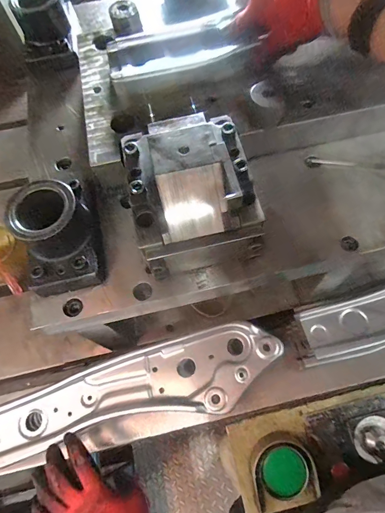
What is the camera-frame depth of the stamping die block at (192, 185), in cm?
36.2
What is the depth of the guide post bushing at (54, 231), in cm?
37.0
